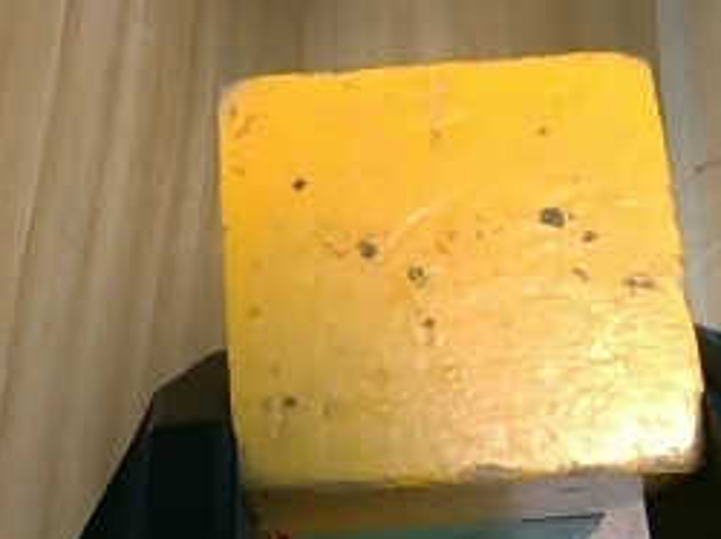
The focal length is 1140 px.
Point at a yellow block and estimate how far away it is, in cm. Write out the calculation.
Position in the image: (459, 335)
Endpoints: (225, 310), (679, 277)
Span in pixels = sqrt((679 - 225)^2 + (310 - 277)^2) = 455 px
Physical span ≈ 4.3 cm
Depth = focal length * physical span / span in pixels = 1140 * 4.3 / 455 = 10.8 cm
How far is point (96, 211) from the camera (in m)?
0.246
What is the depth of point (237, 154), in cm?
11.4
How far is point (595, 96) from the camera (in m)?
0.113
